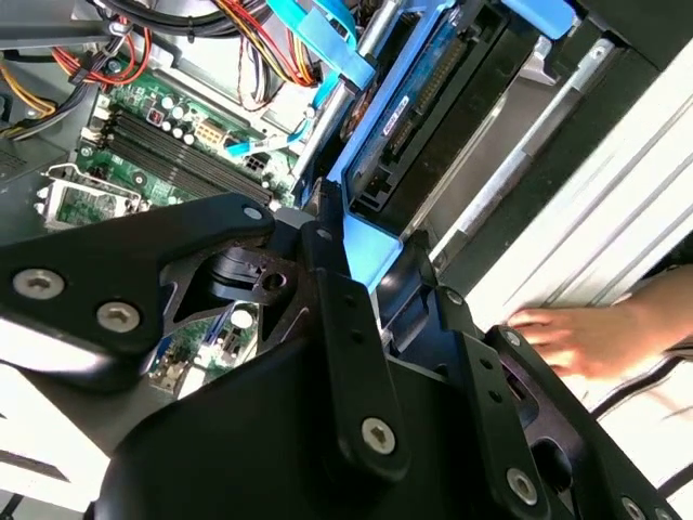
The distance between the lens and the disk near 428,104 is 139 millimetres.
The distance between the lens and the surface at 351,376 is 71 millimetres.
The distance between the lens and the surface at 373,330 is 85 millimetres.
The distance between the lens and the surface at 260,373 is 72 millimetres.
The distance between the lens and the surface at 371,355 is 78 millimetres.
The distance between the lens and the surface at 488,458 is 70 millimetres.
A string stretched from the surface at 488,458 to the disk near 428,104 would measure 108 millimetres.
Between the surface at 257,412 and the surface at 261,272, the one that lies farther from the camera is the surface at 261,272.
